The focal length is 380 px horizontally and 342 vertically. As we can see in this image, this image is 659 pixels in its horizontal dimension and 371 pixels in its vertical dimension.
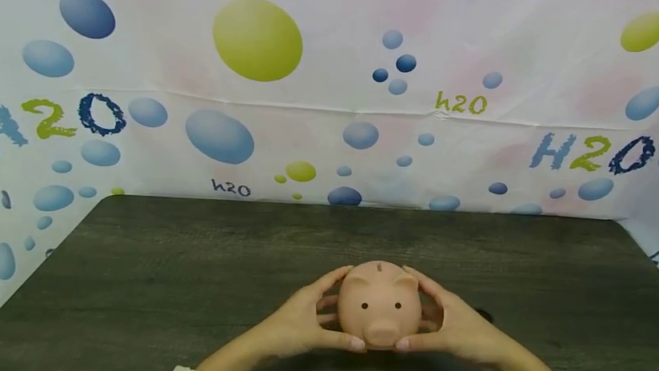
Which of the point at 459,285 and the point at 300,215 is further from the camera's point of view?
the point at 300,215

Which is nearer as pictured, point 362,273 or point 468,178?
point 362,273

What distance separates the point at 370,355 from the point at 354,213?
0.929 ft

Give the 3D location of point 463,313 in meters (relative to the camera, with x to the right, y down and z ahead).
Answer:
(0.151, 0.159, 0.431)

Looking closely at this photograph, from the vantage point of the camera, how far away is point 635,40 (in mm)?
462

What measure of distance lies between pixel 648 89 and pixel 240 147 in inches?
25.46

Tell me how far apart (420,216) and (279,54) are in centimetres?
41.9

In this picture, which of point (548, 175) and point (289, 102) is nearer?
point (289, 102)

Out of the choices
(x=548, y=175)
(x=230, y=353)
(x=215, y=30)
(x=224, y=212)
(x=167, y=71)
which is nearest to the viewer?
(x=230, y=353)

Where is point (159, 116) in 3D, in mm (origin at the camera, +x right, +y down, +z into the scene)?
(-285, -130, 645)

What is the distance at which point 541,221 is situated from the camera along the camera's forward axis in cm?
71.5

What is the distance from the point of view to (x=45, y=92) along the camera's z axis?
0.60 meters

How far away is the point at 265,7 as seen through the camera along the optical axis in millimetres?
465

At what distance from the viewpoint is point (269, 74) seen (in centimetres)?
54.1

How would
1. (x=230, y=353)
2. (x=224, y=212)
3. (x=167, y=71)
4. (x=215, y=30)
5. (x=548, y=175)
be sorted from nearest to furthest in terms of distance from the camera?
1. (x=230, y=353)
2. (x=215, y=30)
3. (x=167, y=71)
4. (x=548, y=175)
5. (x=224, y=212)

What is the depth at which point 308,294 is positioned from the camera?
1.507 feet

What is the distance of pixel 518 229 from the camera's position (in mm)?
700

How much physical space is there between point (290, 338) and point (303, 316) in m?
0.03

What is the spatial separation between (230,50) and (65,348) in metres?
0.47

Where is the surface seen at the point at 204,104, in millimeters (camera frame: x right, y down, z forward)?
(-200, -144, 606)

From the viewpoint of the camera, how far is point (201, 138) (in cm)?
66.7

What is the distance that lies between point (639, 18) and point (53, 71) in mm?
832

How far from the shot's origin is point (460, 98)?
0.55 metres
